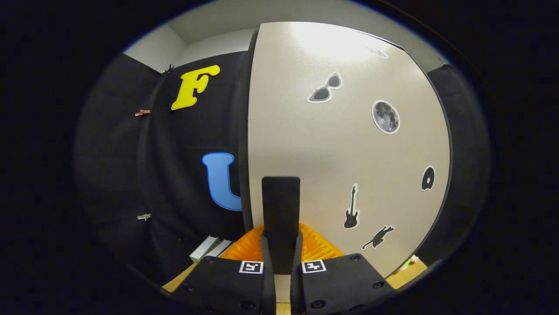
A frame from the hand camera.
Does the surface at (187, 174) appear deeper in the image than the cabinet door at (345, 144)?
Answer:
Yes
Which object lies further away from the lens, the surface at (218, 115) or the surface at (309, 89)? Reply in plain English.
Answer:
The surface at (218, 115) is the more distant one.
Depth estimate for the surface at (355, 96), please. Reply in plain English.
Answer:
134 mm, roughly.
need distance the cabinet door at (345, 144) to the surface at (340, 61)
Reply in plain English.
Answer:
Close to 139 mm.
